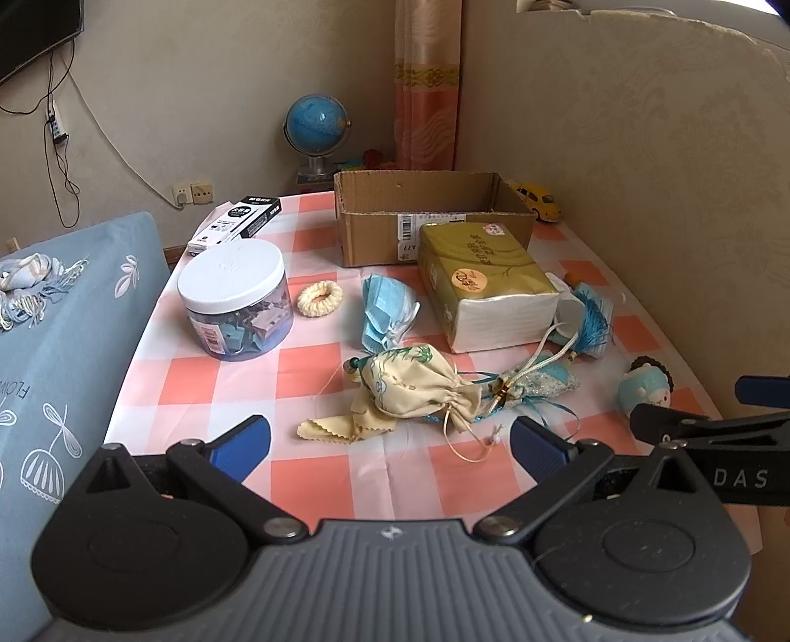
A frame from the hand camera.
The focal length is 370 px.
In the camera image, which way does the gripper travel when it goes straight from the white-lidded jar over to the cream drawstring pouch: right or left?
right
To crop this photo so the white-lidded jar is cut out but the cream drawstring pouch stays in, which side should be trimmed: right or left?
left
